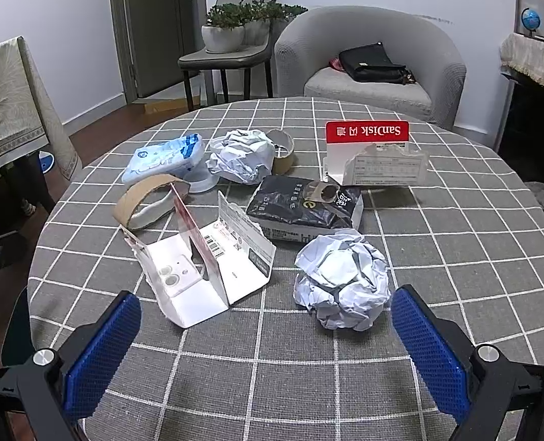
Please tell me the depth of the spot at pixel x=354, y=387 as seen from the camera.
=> 13.5 cm from the camera.
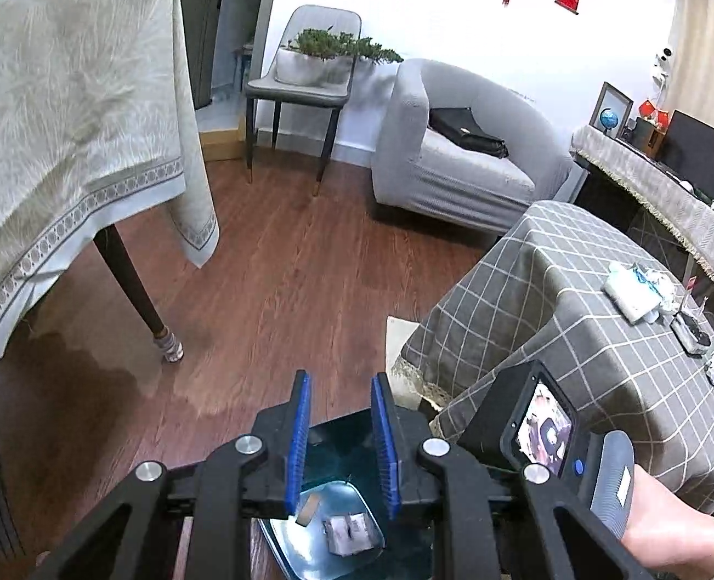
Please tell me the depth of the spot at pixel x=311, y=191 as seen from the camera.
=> 141.0 cm from the camera.
